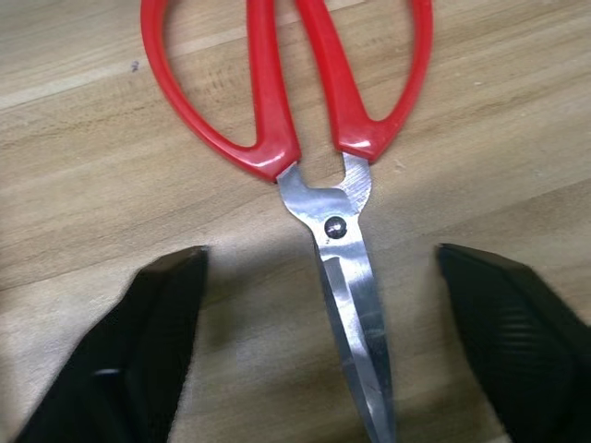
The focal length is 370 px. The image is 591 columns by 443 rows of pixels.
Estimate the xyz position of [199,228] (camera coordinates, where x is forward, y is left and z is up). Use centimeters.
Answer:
(11.0, 2.9, -0.2)

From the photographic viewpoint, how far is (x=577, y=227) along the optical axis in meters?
0.107

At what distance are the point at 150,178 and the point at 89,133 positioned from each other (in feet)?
0.087

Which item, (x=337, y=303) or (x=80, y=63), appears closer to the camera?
(x=337, y=303)

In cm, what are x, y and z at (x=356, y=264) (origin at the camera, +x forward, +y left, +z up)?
(10.0, -1.7, -1.1)

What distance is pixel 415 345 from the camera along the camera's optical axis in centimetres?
10.0

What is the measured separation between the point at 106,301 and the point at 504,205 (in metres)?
0.121

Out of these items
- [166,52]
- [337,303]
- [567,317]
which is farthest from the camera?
[166,52]

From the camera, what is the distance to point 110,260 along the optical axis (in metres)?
0.108

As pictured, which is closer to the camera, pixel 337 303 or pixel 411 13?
pixel 337 303

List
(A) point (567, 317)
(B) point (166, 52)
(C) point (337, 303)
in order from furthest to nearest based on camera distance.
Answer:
(B) point (166, 52), (C) point (337, 303), (A) point (567, 317)

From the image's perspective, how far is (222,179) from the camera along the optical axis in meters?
0.112

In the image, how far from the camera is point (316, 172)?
0.111 metres

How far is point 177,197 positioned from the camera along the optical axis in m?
0.111

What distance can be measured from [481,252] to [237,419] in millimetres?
78

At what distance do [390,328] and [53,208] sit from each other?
0.352 ft

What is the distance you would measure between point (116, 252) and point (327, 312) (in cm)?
6.5

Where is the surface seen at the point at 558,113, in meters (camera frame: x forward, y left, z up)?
(0.113, -0.082, 0.034)

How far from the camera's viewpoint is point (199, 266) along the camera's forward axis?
9.6 centimetres

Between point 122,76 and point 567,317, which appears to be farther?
point 122,76

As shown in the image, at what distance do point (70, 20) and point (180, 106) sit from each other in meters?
0.059

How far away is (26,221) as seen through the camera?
0.364 ft

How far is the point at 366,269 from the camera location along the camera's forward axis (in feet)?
0.327
